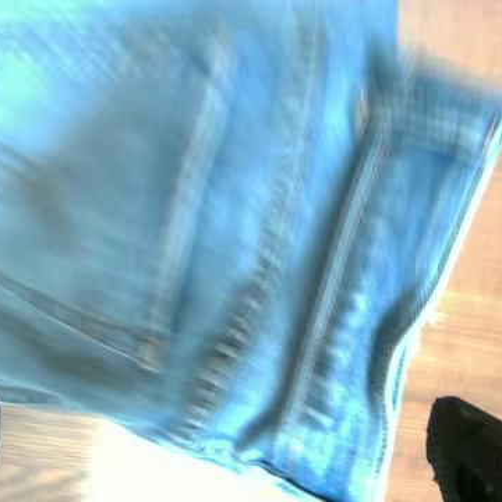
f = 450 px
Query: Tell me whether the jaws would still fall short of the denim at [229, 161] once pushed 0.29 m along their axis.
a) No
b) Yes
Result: a
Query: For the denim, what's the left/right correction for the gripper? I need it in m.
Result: Right 0.008 m.
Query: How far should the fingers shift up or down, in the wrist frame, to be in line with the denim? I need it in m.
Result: Up 0.006 m.
